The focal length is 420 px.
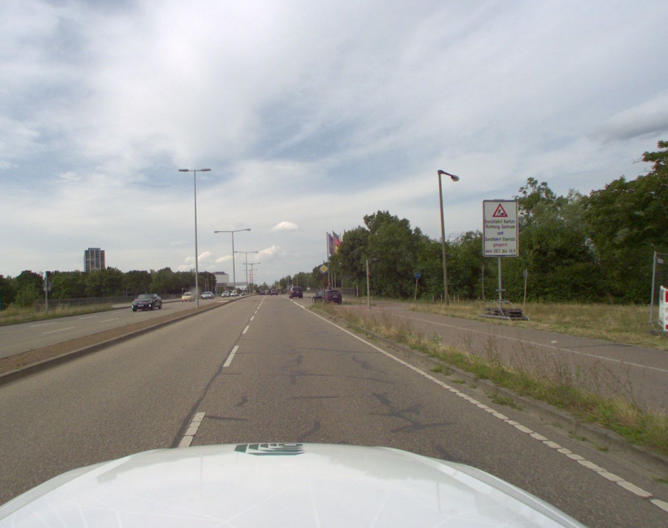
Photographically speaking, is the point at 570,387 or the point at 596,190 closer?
the point at 570,387

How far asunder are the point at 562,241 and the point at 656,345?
93.0ft

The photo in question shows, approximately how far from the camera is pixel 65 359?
7.97 meters

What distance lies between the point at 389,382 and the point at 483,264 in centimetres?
3832

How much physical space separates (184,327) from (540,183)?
4695 centimetres

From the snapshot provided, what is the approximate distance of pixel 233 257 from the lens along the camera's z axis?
61.9 metres

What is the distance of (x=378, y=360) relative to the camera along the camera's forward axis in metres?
8.96

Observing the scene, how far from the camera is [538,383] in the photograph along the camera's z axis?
5400 millimetres

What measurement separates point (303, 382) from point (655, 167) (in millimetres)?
32322

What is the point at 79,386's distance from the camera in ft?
20.0

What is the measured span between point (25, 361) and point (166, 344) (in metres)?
3.90

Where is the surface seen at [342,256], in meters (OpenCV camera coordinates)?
(0.56, -0.75, 49.91)

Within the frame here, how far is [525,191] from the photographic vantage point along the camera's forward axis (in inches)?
2060

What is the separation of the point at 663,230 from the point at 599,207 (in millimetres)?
3850

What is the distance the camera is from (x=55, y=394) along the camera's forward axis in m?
5.54

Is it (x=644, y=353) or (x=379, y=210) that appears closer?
(x=644, y=353)

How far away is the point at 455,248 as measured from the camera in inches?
1578

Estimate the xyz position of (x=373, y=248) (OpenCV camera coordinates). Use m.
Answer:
(3.67, -1.49, 44.61)

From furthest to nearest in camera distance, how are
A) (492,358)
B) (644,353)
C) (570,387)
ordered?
1. (644,353)
2. (492,358)
3. (570,387)

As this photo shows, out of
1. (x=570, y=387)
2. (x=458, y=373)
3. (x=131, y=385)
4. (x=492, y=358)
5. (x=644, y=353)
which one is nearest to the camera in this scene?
(x=570, y=387)

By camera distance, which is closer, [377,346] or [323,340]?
[377,346]

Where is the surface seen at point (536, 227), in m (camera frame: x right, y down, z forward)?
(17.43, -3.09, 41.02)

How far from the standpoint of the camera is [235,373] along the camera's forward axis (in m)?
7.15
